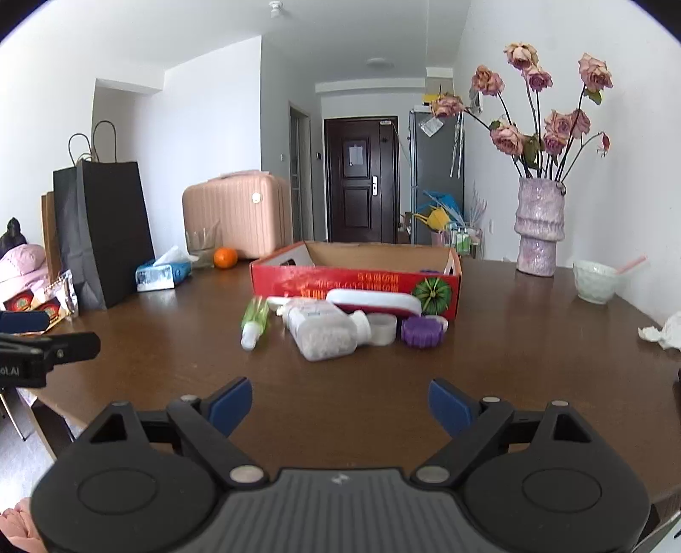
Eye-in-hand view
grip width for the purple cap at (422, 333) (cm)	5
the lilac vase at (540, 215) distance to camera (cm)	61
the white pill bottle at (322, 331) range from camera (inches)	14
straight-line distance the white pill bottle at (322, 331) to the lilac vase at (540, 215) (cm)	59
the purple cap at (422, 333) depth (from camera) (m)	0.36
